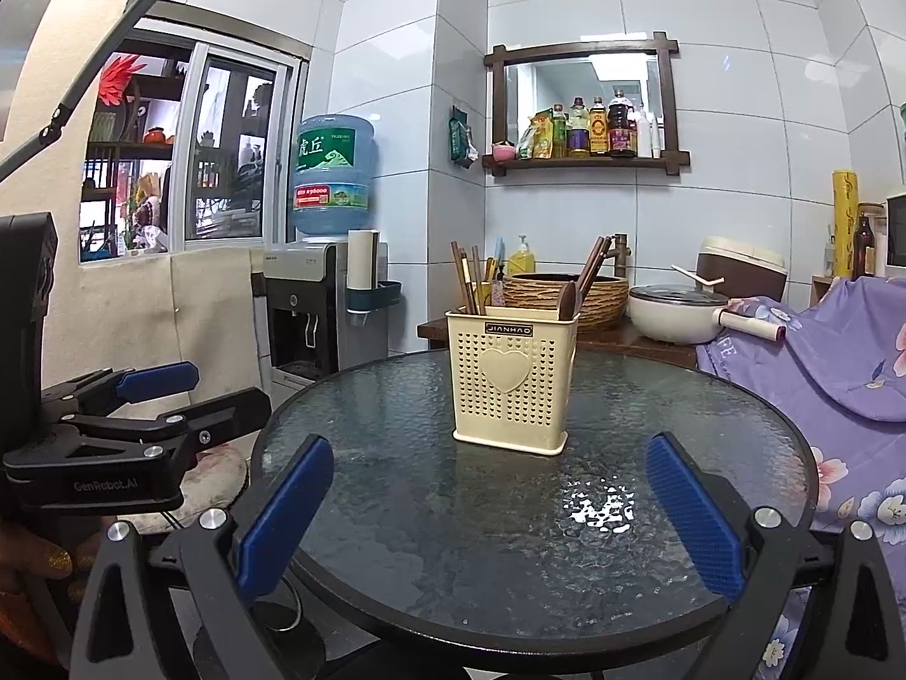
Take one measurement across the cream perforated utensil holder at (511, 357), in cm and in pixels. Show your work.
Real size ≈ 13.5 cm
Edge pixels: (451, 372), (569, 384)
Apparent size = √((569 - 451)² + (384 - 372)²) = 119 px
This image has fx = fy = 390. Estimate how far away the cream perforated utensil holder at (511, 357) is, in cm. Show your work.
Depth = focal length × real size / apparent size = 390 × 13.5 / 119 = 44.2 cm
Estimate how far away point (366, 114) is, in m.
1.223
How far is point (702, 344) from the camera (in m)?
0.890
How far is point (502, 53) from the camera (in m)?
1.342
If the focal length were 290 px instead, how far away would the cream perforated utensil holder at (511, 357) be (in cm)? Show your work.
Depth = focal length × real size / apparent size = 290 × 13.5 / 119 = 32.9 cm
